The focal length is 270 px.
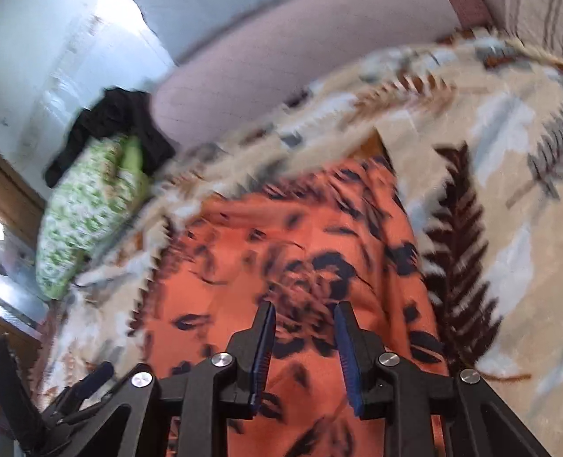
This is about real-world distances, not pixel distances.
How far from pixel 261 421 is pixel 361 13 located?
0.529 metres

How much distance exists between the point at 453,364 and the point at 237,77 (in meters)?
0.504

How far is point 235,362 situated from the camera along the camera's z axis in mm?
77

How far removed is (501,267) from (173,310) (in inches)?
9.63

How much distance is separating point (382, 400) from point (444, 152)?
0.764 feet

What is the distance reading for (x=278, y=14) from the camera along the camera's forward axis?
385mm

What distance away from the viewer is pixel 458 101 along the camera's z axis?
0.231 metres

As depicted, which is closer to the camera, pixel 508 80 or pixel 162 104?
pixel 508 80

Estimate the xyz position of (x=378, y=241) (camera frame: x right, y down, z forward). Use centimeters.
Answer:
(5.8, 0.8, 15.3)

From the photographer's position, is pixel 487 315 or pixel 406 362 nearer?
pixel 406 362

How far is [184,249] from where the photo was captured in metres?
0.265

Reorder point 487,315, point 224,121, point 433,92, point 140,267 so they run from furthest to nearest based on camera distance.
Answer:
1. point 224,121
2. point 140,267
3. point 433,92
4. point 487,315

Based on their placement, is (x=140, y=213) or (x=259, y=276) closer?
(x=259, y=276)

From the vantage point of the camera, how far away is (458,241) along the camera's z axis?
16.7 cm

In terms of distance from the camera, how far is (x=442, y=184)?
193 millimetres

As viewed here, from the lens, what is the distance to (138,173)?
0.509 meters

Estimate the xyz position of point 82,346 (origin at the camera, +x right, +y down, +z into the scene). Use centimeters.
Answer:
(-38.3, 21.8, 37.1)

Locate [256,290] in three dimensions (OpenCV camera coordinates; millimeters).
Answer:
(-18, 43, 185)

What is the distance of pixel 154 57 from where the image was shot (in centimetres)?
62.1

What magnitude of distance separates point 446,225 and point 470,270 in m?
0.044

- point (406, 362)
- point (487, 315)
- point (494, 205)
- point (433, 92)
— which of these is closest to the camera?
point (406, 362)

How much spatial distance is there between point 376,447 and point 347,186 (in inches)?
6.26

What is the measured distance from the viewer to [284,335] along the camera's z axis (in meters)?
0.147
